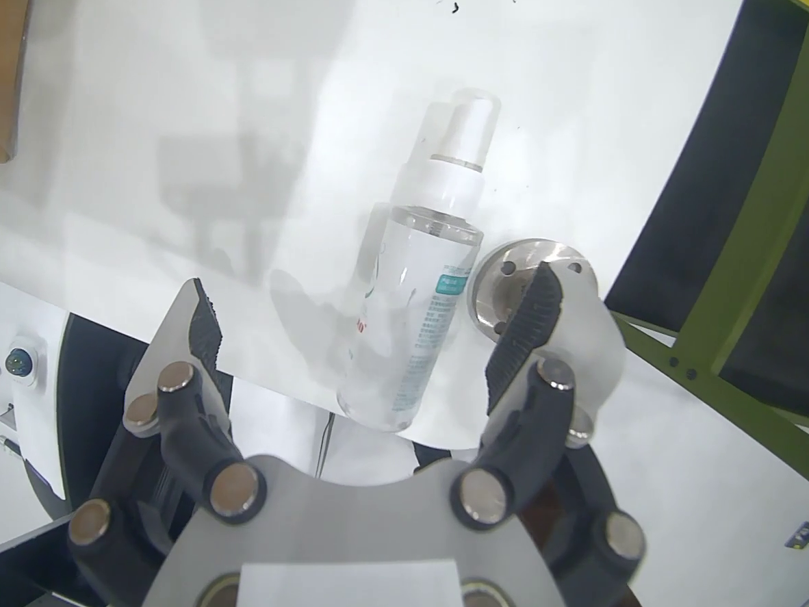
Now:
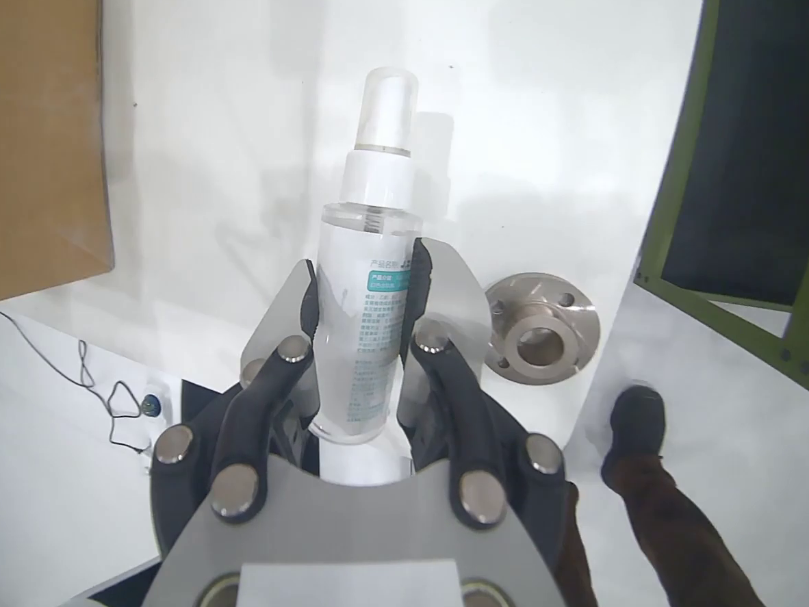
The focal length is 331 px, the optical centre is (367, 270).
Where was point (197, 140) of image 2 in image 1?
[176, 4]
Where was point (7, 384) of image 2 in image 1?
out of view
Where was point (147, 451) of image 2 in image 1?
[4, 418]
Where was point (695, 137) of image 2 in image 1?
hidden
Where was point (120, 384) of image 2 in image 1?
out of view
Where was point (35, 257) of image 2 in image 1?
out of view
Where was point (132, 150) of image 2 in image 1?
[76, 1]
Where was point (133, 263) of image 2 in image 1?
[42, 155]
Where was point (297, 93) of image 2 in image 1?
out of view
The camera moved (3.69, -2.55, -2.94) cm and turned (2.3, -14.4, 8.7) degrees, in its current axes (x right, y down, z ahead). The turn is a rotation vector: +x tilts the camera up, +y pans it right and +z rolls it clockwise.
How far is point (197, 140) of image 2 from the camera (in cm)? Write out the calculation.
Match in image 1: (176, 4)
Lens distortion: too large to triangulate
Depth by eye ~ 19.4 cm
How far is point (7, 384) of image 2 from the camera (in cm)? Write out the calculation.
Match in image 1: out of view, so can't triangulate
Depth by eye ~ 152.4 cm
